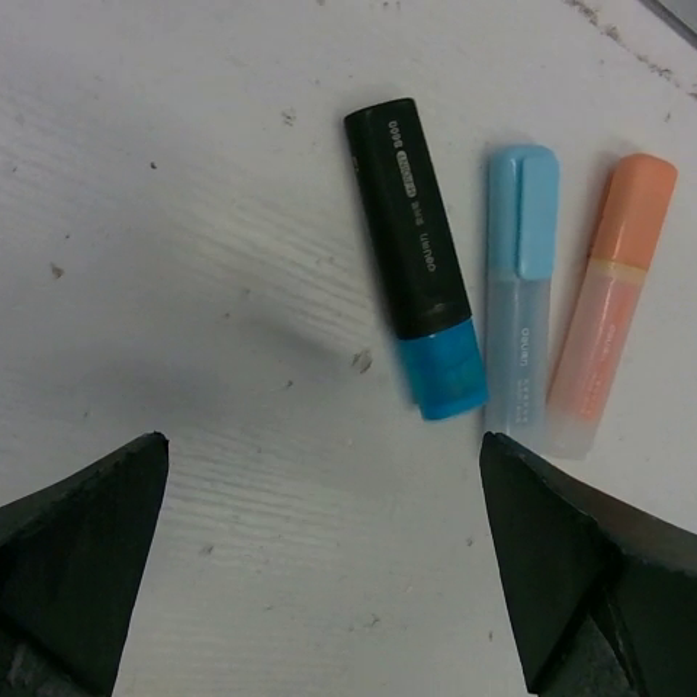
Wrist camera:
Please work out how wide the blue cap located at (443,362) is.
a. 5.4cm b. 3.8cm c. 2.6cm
c.
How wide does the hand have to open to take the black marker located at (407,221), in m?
0.024m
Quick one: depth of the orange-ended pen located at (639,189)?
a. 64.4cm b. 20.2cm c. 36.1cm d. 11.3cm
b.
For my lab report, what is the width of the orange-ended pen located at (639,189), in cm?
2.1cm
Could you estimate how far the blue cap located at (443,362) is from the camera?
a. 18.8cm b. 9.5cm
a.
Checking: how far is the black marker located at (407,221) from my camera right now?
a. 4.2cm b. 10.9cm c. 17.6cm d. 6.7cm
c.
